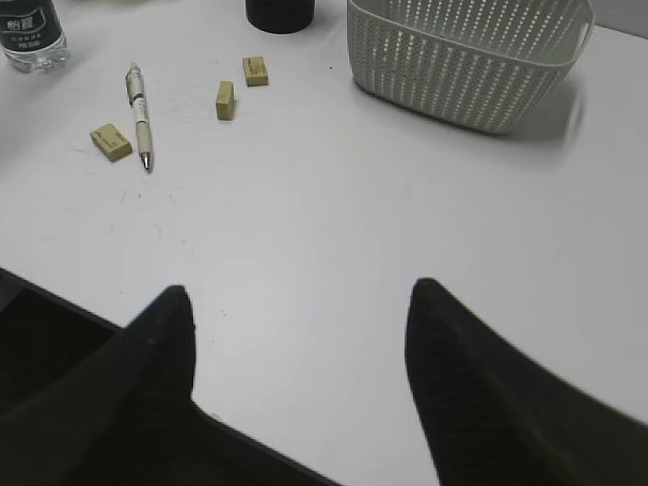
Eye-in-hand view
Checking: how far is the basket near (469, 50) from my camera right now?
16.7 in.
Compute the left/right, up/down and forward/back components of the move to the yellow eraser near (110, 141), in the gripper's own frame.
6.3 in left / 2.4 in down / 13.3 in forward.
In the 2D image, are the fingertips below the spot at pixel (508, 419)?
No.
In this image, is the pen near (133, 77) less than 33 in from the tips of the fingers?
Yes.
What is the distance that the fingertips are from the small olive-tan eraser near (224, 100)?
15.1 in.
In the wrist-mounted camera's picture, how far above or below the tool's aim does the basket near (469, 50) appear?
0.6 in up.
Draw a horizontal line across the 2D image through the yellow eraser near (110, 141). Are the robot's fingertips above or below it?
Below.
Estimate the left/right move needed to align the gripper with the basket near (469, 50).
5.5 in right.
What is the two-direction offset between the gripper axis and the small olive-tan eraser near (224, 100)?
2.5 in left / 1.3 in down.
